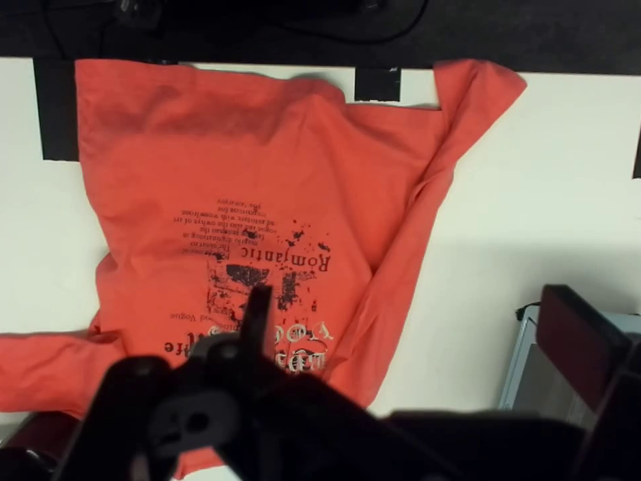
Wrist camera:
Which is nearer to the camera, would you say: pixel (336, 228) or pixel (190, 437)? Tell me briefly.
=> Of pixel (336, 228) and pixel (190, 437), the camera is closer to pixel (190, 437).
Next: depth of pixel (376, 21) minus depth of pixel (157, 449). Tell me briefly.
=> How much farther pixel (376, 21) is than pixel (157, 449) from the camera: 107.8 cm.
What's the depth to pixel (55, 90)? Tell me briefly.
=> Pixel (55, 90) appears at a camera distance of 51.7 cm.
is the camera less than 80 cm away from pixel (541, 117)
=> Yes
If you measured straight from pixel (376, 21) to pixel (55, 90) with a ruler, what would you get? Tell me briefly.
=> Measured in 3D, the distance from pixel (376, 21) to pixel (55, 90) is 86.3 cm.
